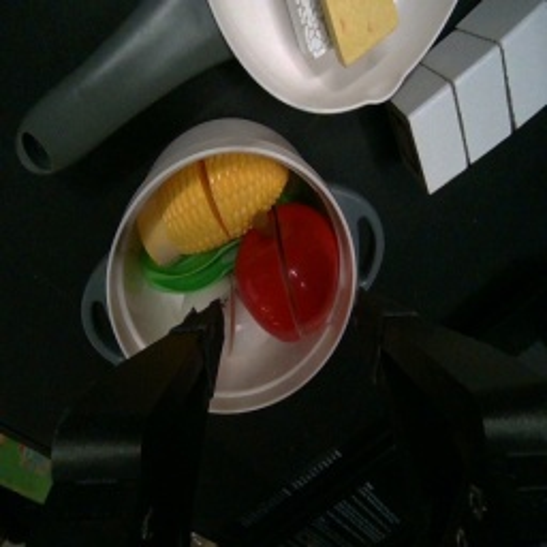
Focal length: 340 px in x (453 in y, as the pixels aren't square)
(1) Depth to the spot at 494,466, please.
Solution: Depth: 70 mm.
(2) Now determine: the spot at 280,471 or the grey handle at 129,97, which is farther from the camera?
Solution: I think the spot at 280,471.
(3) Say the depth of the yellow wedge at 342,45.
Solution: Around 147 mm.
